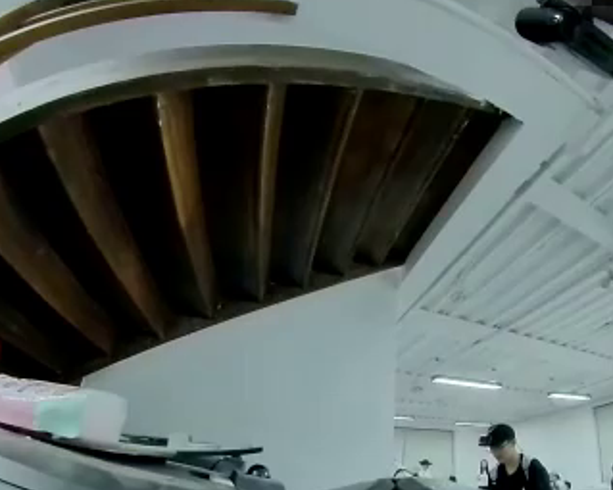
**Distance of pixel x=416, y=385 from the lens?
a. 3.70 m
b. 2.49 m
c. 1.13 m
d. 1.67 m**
a. 3.70 m

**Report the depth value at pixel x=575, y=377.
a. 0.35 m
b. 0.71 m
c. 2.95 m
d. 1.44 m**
c. 2.95 m

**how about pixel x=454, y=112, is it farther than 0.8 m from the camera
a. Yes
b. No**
a. Yes

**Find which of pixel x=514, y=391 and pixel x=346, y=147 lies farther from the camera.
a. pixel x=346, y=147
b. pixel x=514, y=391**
b. pixel x=514, y=391

